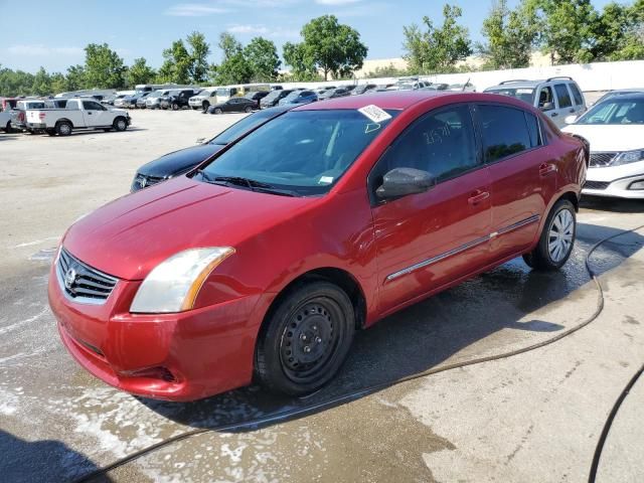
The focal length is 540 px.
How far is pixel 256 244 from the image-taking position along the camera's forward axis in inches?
115

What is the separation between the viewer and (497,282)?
16.9ft

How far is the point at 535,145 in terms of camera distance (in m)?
4.84

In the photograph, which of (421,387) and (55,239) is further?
(55,239)

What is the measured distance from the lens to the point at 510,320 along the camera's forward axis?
4301 millimetres

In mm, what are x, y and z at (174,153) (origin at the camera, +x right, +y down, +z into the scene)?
(-2314, -1382, 8547)

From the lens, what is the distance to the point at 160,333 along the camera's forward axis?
2684mm

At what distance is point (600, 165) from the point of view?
7781mm

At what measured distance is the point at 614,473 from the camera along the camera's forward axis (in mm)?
2594

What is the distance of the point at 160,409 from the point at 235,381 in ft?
2.04

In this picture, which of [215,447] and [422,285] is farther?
[422,285]

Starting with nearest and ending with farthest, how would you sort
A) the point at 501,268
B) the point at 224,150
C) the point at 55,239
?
1. the point at 224,150
2. the point at 501,268
3. the point at 55,239

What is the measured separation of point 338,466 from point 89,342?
145 cm

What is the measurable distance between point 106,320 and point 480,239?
108 inches

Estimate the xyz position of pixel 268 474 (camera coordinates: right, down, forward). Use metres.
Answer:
(-0.26, 1.13, 2.65)

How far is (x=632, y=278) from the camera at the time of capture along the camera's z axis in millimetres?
5156

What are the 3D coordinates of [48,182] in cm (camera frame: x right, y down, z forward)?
(-618, -133, 1233)

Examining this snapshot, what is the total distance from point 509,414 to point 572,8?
53.2 m

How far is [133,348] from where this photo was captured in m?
2.73

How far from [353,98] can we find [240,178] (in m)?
1.24

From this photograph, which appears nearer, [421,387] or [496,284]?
[421,387]

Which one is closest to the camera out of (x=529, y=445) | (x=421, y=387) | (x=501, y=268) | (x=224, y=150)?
(x=529, y=445)

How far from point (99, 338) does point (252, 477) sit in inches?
41.2
